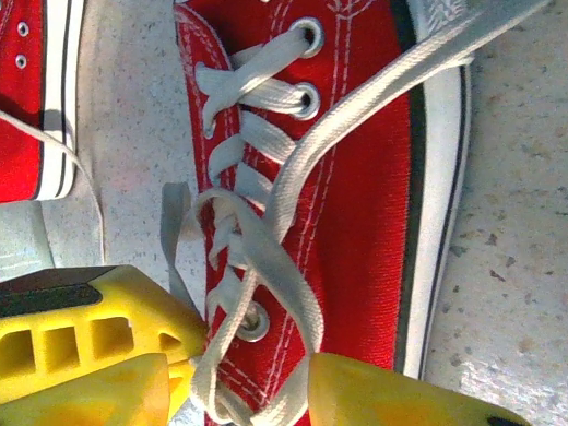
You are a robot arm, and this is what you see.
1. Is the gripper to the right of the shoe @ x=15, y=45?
yes
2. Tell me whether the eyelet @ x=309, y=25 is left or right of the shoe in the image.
right
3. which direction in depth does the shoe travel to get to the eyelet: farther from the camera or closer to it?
closer
